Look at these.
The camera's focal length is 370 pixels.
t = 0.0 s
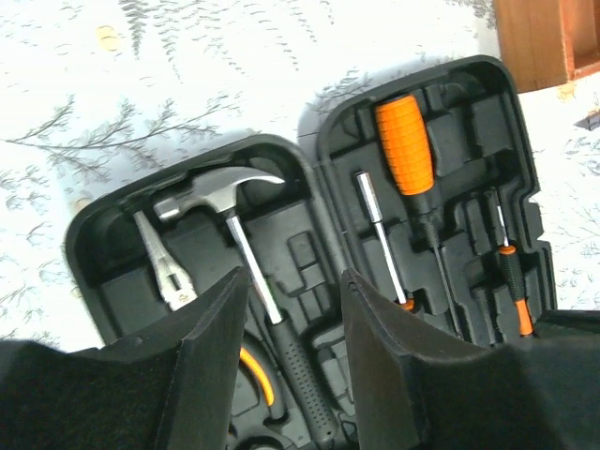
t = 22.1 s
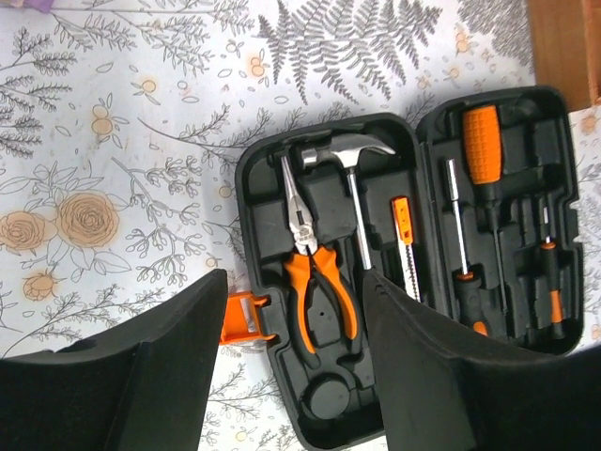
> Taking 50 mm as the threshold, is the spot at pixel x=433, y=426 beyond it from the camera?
Yes.
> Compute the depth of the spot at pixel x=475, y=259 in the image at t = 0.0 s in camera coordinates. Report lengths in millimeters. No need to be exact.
About 271 mm.
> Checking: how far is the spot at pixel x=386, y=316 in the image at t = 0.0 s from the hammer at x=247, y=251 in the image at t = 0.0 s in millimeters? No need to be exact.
About 135 mm.
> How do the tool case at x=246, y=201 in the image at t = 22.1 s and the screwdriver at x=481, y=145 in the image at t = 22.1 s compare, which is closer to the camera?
The tool case.
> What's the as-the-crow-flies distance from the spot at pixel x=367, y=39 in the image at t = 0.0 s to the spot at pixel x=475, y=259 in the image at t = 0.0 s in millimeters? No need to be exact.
About 174 mm.
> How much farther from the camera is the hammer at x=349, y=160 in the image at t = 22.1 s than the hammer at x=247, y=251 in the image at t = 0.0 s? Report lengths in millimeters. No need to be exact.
54 mm.
